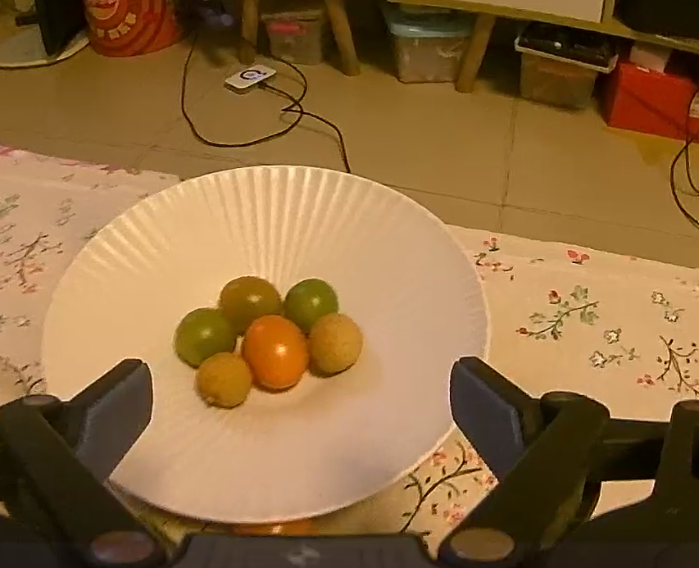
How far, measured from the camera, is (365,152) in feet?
3.214

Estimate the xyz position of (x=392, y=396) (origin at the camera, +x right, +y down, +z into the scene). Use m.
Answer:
(0.019, 0.050, 0.268)

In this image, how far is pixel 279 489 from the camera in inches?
8.98

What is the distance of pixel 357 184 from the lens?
34.1cm

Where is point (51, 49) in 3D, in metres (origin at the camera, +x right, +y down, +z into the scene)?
(-0.676, -0.526, 1.193)

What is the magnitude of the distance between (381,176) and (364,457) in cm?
73.6

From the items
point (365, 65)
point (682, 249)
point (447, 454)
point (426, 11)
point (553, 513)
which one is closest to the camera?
point (553, 513)

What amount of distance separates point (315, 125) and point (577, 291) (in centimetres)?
77.1

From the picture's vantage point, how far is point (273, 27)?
3.683 feet

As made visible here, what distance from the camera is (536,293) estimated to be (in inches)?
13.18

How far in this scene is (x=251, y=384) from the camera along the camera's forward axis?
276 millimetres

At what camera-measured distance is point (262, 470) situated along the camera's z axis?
0.791 ft

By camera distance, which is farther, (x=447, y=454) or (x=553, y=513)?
(x=447, y=454)

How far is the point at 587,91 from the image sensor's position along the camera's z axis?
102.8 cm

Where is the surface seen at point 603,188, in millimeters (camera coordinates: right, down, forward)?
(413, -146, 918)

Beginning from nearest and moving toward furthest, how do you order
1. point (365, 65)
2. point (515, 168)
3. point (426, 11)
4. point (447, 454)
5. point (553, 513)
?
1. point (553, 513)
2. point (447, 454)
3. point (515, 168)
4. point (426, 11)
5. point (365, 65)

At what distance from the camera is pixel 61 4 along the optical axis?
115.9cm

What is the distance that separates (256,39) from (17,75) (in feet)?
1.940

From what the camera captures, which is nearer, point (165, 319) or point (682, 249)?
point (165, 319)

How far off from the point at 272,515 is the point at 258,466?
0.034 metres

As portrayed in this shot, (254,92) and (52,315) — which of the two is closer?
(52,315)

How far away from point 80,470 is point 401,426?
0.193 metres

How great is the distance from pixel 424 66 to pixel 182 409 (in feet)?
3.204
